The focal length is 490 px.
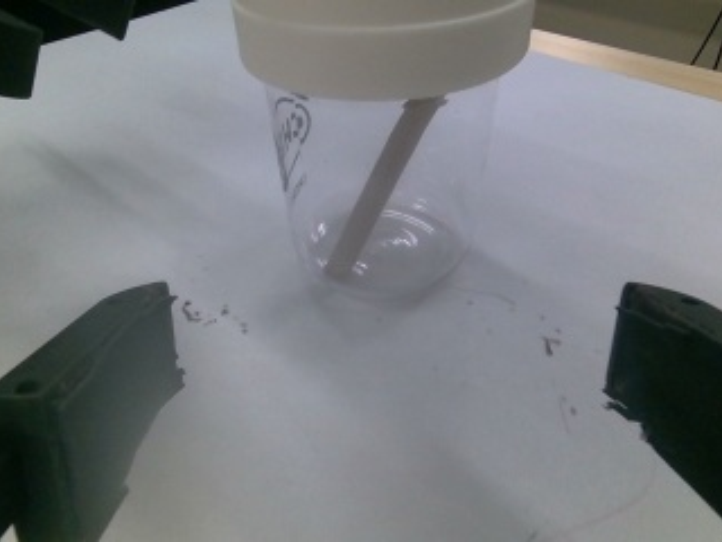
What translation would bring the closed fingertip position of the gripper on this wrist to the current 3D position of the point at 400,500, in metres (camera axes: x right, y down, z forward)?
(0.005, 0.056, 0.021)

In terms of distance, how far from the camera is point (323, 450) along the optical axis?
0.472 ft

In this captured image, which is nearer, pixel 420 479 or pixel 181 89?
pixel 420 479

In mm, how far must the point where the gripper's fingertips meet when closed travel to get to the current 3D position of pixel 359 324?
67

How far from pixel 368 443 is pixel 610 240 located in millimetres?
135

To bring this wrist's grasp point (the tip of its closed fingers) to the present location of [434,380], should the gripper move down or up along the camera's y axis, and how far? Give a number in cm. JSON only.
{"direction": "down", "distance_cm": 2.9}

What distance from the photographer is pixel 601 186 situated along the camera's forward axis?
0.773 ft

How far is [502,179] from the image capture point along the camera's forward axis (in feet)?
0.791

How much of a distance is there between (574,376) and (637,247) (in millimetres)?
76

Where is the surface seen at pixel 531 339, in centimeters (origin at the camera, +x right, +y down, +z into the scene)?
(5.9, 2.4, 17.1)

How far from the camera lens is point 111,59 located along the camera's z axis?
382mm

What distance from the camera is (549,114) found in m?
0.288

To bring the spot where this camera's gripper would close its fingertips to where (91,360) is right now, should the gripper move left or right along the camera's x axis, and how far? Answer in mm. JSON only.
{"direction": "left", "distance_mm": 43}

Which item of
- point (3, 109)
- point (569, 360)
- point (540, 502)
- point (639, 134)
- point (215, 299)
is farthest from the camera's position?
point (3, 109)

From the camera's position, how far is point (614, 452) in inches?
5.59

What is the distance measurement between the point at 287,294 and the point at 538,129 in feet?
0.580

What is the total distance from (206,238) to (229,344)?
0.063 meters

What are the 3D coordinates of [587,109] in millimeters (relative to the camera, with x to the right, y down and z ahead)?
(133, -95, 290)

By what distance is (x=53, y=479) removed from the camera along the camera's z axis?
6.0cm

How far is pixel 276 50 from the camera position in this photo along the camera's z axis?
4.65 inches

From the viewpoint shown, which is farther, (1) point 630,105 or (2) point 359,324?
(1) point 630,105

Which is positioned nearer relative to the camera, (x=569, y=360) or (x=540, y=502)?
(x=540, y=502)

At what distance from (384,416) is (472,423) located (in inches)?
1.05

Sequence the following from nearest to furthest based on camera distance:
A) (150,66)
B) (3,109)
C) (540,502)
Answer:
(540,502), (3,109), (150,66)

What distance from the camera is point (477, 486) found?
136mm

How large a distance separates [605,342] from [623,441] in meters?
0.037

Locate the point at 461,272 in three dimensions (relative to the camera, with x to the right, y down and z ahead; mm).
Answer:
(40, 0, 196)
